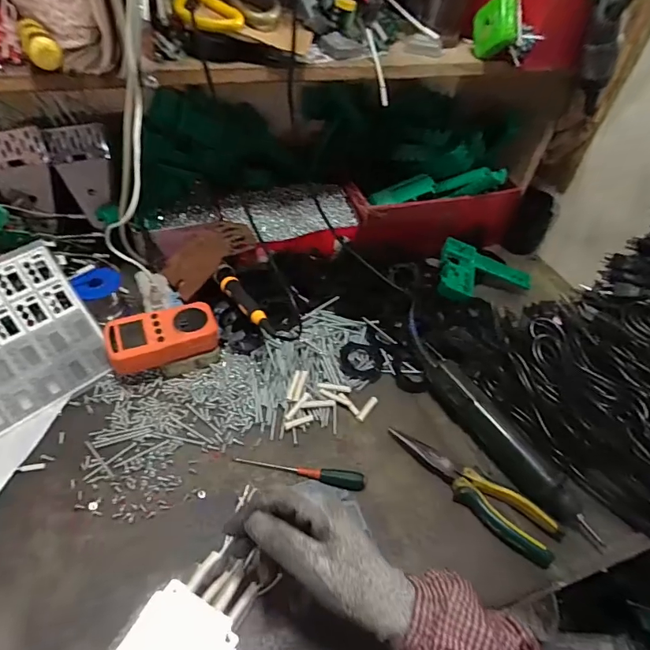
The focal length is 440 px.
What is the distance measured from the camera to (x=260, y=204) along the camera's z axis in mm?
698

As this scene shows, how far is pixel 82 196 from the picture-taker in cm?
58.8

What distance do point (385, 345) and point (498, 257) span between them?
31.5 cm

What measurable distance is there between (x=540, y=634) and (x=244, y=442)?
0.566 metres

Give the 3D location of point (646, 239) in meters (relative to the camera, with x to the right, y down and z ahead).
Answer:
(0.440, -0.117, 0.624)

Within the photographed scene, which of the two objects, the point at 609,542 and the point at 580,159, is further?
the point at 580,159

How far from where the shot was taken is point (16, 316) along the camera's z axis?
494 millimetres

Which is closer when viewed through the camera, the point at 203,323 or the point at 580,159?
the point at 203,323

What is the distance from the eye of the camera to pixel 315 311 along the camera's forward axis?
2.124 feet

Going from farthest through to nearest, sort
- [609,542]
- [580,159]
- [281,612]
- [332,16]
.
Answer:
[580,159] → [332,16] → [609,542] → [281,612]

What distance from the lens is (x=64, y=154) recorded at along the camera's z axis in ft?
1.857

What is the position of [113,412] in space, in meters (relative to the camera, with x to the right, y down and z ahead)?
(-0.250, 0.103, 0.503)

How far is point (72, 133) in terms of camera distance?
1.846 ft

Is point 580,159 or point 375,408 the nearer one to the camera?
point 375,408

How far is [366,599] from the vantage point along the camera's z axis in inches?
11.82

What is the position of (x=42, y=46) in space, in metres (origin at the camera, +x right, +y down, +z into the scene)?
(-0.253, -0.249, 0.386)

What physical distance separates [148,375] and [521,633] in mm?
455

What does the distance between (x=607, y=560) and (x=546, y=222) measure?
554 mm

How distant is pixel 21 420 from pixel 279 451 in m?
0.291

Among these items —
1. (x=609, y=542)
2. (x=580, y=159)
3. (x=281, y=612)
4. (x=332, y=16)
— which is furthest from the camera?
(x=580, y=159)

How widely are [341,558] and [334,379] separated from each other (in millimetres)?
279

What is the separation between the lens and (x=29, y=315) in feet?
1.645

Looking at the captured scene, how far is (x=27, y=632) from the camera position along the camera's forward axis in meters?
0.359
